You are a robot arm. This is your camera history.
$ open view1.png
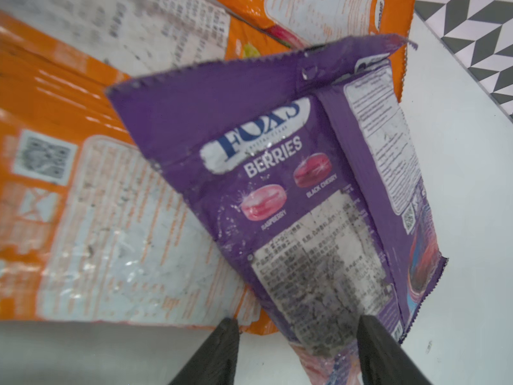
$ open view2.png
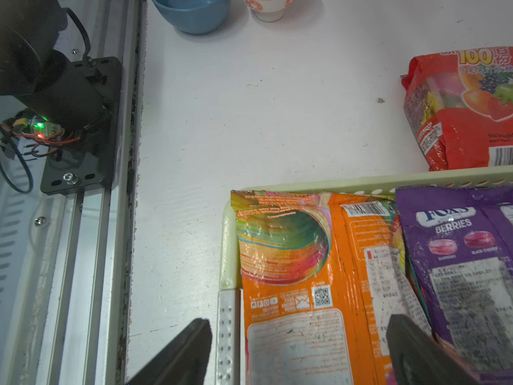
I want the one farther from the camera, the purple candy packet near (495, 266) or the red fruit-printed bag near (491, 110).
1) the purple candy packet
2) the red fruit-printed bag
2

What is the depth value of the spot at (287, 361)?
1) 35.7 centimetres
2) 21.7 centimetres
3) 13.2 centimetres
3

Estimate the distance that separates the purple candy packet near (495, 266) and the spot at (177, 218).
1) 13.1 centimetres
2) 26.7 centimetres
2

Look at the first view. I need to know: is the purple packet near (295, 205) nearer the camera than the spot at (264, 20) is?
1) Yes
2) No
1

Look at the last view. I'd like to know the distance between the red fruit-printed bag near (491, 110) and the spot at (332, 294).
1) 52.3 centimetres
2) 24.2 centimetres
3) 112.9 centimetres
2

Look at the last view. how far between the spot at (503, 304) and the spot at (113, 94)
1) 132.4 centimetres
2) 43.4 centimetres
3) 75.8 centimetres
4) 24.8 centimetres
2

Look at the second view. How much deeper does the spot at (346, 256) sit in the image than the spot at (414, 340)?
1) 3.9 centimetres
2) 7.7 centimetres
2

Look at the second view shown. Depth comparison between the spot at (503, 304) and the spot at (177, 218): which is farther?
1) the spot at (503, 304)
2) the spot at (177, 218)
2

